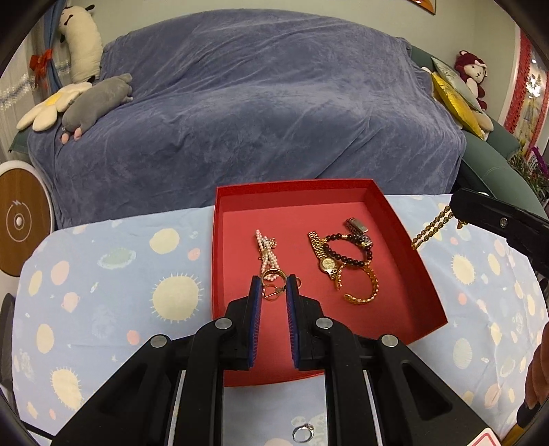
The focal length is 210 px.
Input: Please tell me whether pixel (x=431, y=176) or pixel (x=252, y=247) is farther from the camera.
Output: Pixel (x=431, y=176).
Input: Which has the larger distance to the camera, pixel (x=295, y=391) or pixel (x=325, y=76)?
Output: My answer is pixel (x=325, y=76).
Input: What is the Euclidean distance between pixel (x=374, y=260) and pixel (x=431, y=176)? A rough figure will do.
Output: Estimated: 88 centimetres.
